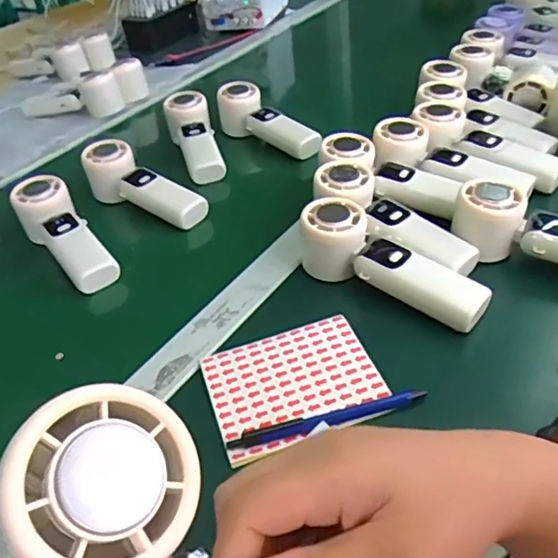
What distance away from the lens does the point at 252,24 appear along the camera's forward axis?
1101 mm

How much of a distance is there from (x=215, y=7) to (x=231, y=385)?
91.5cm

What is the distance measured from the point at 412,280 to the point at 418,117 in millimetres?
245

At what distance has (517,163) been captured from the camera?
0.561 m

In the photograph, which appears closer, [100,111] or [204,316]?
[204,316]

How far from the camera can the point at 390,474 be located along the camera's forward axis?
19.1cm

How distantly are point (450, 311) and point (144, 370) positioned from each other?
24.0 cm

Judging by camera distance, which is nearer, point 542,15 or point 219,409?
point 219,409

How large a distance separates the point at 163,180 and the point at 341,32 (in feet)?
2.852

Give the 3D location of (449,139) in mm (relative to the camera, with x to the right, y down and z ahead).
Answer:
(178, -146, 588)

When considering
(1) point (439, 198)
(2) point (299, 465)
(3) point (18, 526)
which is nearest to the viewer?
(3) point (18, 526)

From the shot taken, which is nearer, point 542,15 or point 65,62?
point 542,15

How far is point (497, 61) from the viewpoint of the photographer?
0.741 m

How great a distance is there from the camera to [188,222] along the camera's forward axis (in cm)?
58.4

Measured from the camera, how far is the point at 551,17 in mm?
857

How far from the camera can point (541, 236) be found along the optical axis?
17.67 inches

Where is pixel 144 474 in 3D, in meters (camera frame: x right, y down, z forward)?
(-0.040, 0.058, 0.165)

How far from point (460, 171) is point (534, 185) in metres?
0.074

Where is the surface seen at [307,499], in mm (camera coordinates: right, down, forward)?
(10, 74, 188)

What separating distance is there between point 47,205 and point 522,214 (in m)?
0.454

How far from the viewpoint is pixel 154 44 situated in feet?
3.518

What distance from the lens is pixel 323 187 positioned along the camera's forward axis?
516 millimetres

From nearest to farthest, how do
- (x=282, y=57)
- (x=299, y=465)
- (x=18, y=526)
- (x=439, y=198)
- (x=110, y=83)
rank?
(x=18, y=526)
(x=299, y=465)
(x=439, y=198)
(x=110, y=83)
(x=282, y=57)
